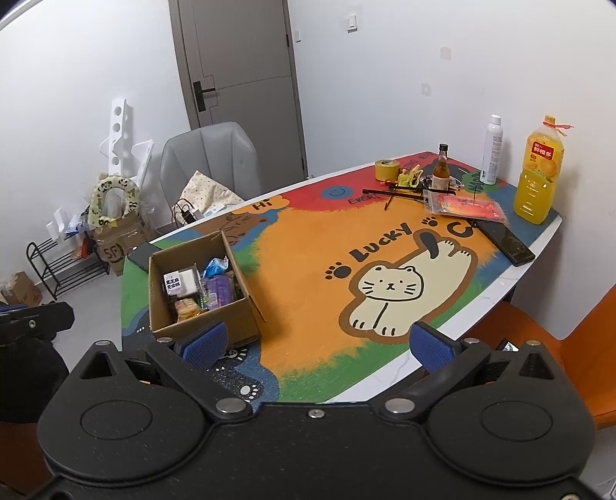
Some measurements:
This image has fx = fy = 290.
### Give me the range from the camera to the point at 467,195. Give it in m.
0.770m, roughly.

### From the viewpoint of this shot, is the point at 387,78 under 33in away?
no

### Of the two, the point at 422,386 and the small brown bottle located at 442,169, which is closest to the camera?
That's the point at 422,386.

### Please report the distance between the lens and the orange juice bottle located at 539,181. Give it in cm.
Roughly 56.0cm.

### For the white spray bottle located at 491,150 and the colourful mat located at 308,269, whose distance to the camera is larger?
Probably the white spray bottle.

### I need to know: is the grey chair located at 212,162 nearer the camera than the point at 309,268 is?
no

